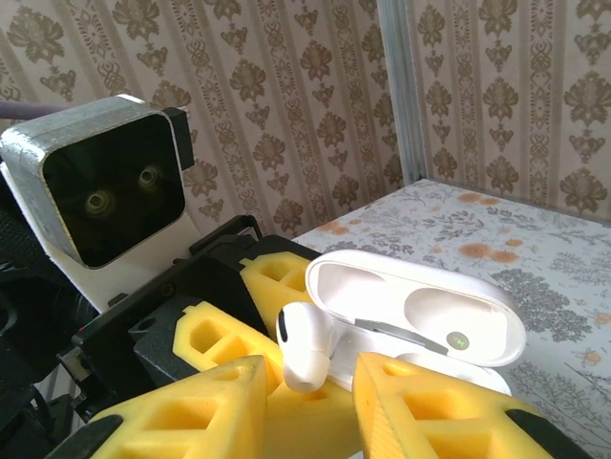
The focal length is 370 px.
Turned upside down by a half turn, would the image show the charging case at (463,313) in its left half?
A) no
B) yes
B
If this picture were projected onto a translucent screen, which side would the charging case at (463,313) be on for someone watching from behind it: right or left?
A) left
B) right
A
